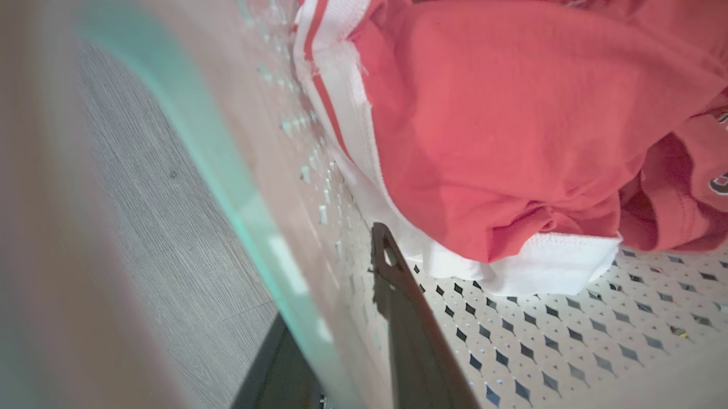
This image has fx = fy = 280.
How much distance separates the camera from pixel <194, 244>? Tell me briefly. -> Pixel <194, 244> has a depth from the camera of 41.1 centimeters.
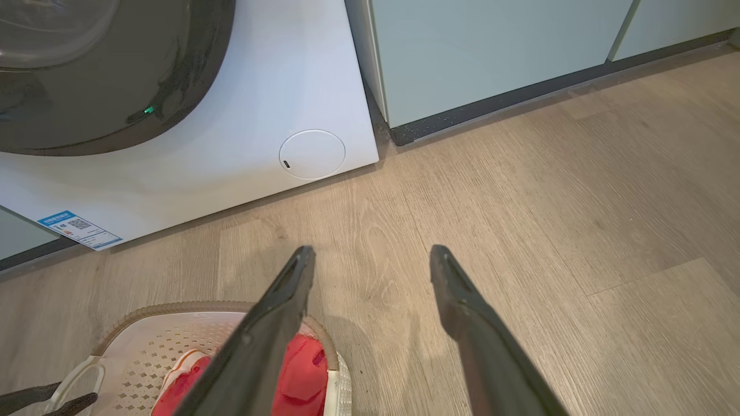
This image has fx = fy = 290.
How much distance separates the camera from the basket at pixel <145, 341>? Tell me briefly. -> The basket at pixel <145, 341> has a depth from the camera of 34.4 centimeters.
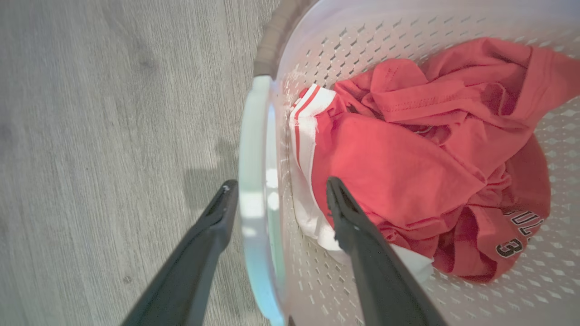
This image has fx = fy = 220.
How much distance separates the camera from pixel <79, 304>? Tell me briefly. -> Pixel <79, 304> has a depth from the camera of 26.4 centimeters.
